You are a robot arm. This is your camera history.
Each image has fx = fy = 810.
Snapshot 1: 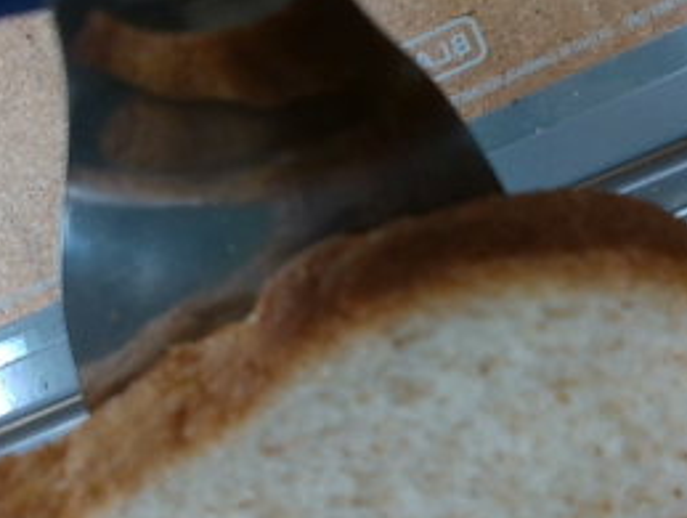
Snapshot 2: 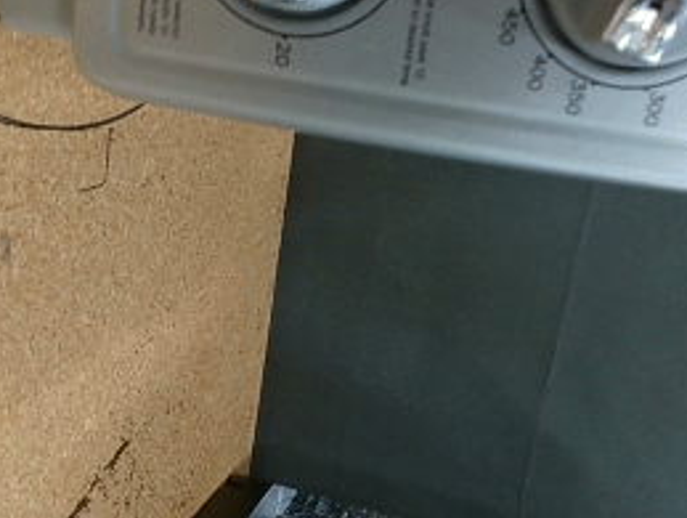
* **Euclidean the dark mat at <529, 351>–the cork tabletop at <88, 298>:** 0.293 metres
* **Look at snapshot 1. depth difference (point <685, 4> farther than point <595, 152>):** 0.055 metres
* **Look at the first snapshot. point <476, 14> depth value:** 0.239 metres
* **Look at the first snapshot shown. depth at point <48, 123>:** 0.266 metres
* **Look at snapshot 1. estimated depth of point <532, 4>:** 0.236 metres
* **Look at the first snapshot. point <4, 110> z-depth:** 0.267 metres
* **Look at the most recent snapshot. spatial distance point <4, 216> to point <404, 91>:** 0.173 metres
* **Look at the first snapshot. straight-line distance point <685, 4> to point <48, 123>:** 0.199 metres
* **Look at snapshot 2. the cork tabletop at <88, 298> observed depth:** 0.332 metres
